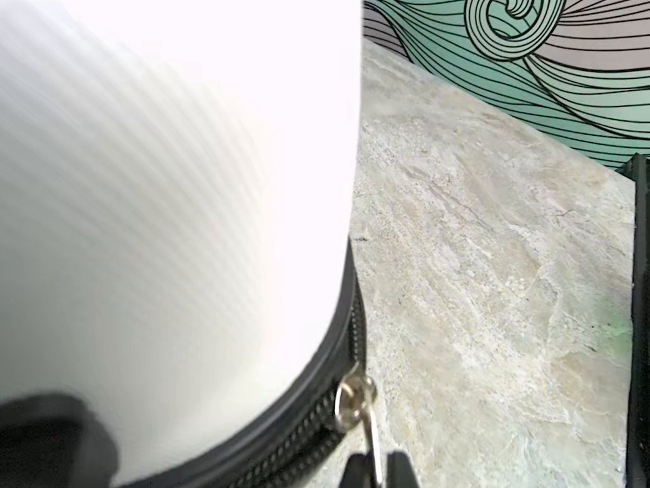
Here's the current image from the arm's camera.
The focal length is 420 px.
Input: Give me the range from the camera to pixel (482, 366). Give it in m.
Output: 0.272 m
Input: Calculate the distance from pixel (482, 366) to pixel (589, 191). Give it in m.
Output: 0.265 m
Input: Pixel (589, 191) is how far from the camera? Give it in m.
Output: 0.419 m
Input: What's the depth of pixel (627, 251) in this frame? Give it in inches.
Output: 14.5 in
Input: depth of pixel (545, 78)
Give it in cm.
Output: 49.5 cm
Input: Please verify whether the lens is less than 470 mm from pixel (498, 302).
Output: yes
